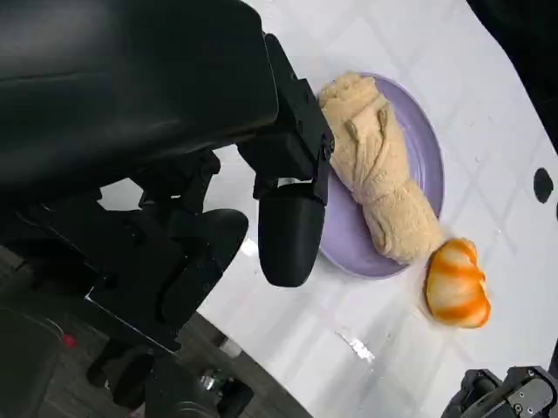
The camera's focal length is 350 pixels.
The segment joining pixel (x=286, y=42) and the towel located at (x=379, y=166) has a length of 5.6 inches.
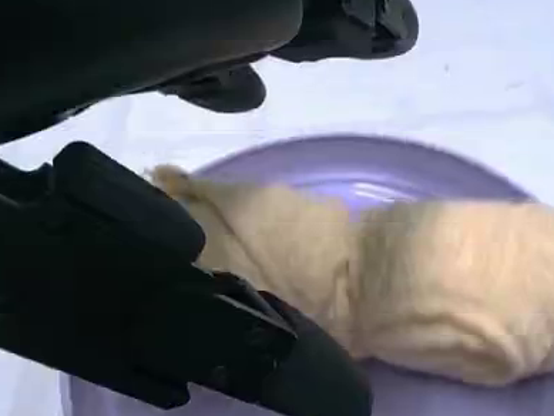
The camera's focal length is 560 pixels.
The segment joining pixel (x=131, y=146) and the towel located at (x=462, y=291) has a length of 9.2 inches.
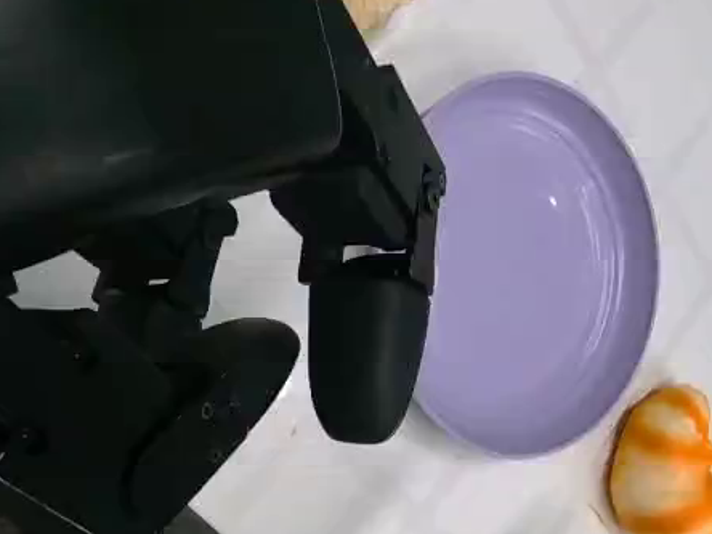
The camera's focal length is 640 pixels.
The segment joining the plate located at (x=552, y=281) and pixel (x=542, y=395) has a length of 2.5 inches.
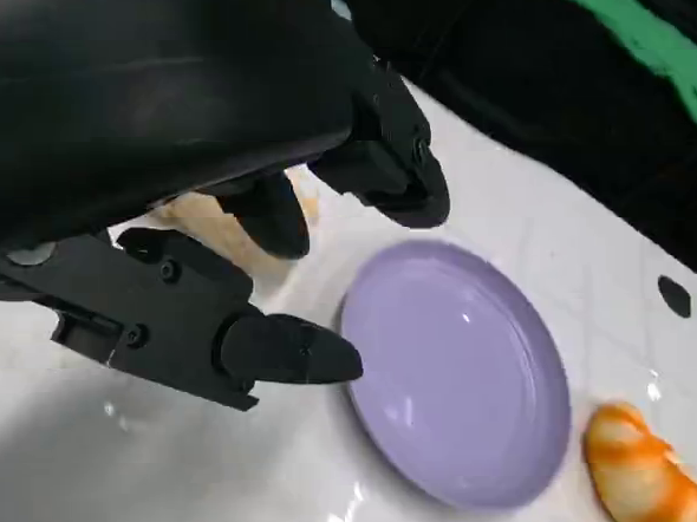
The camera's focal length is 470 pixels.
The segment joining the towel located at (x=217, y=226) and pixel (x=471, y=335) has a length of 8.3 inches.
